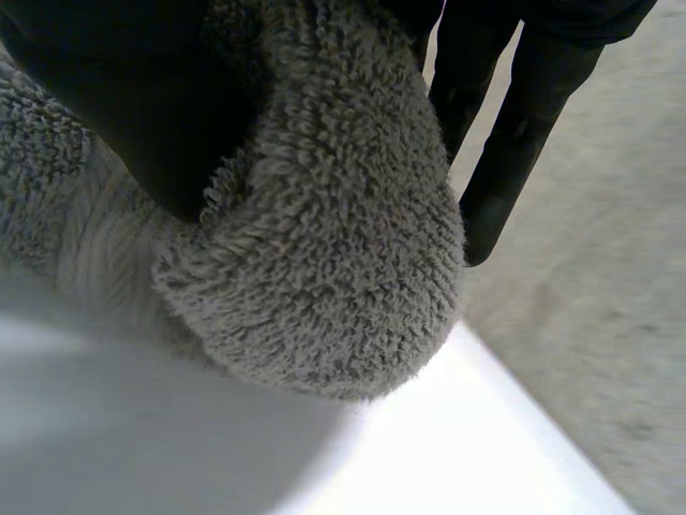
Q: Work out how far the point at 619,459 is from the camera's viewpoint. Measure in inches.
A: 20.2 in.
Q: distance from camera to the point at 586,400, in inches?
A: 21.2 in.
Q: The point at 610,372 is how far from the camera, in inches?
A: 20.9 in.
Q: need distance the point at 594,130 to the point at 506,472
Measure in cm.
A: 49.5 cm.
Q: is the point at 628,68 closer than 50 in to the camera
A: Yes.
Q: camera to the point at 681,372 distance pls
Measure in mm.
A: 495 mm.
